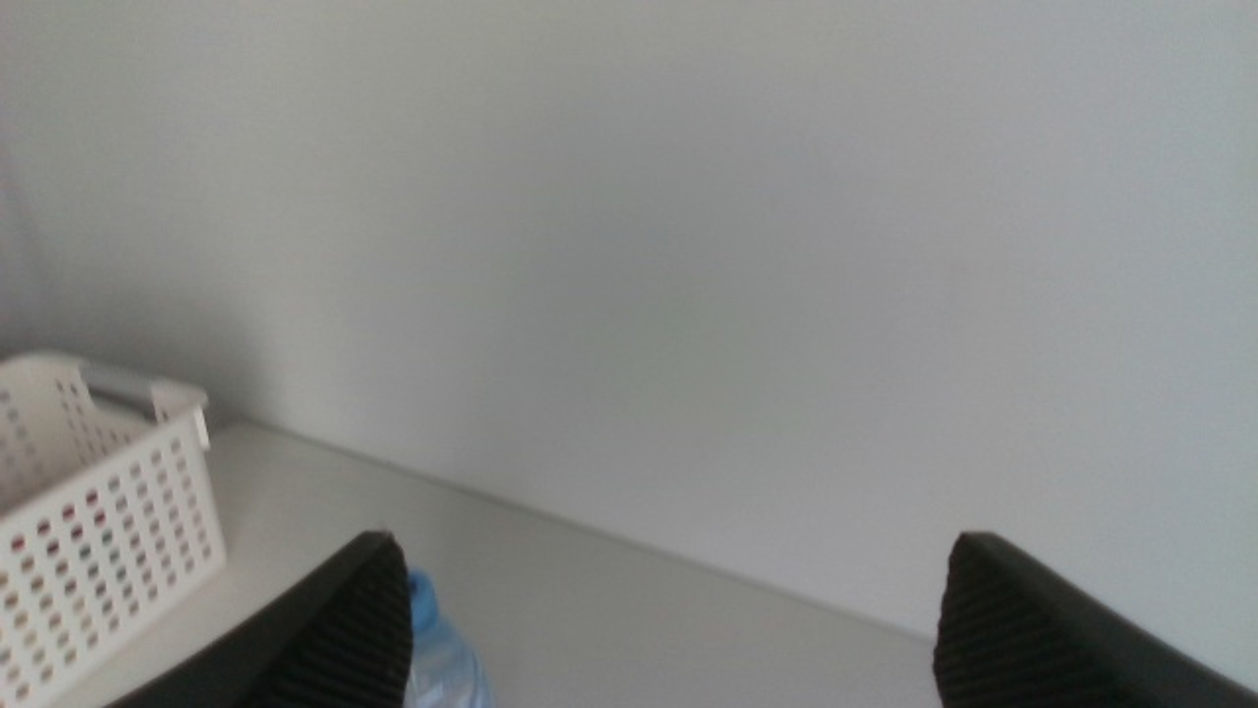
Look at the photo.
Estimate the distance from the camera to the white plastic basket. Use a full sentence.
The white plastic basket sits 20.6 in from the camera.
